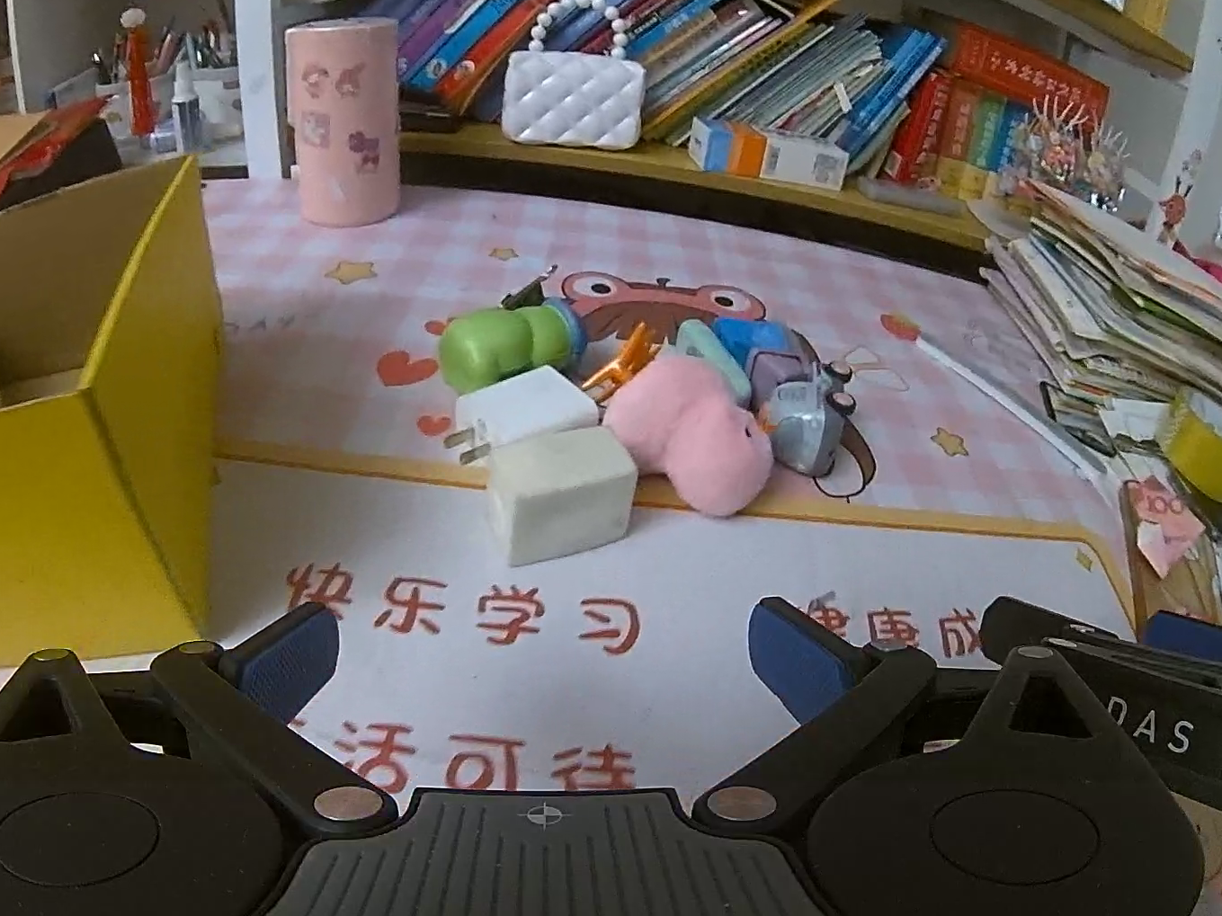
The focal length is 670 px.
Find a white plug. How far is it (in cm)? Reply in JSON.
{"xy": [524, 414], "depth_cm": 29.5}
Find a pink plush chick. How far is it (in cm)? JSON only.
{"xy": [691, 441], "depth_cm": 27.8}
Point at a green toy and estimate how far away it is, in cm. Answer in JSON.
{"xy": [506, 351], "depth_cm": 31.8}
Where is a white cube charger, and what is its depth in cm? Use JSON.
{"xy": [560, 495], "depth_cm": 24.8}
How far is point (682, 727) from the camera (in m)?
0.21
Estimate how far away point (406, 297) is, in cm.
41.5
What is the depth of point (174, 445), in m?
0.23
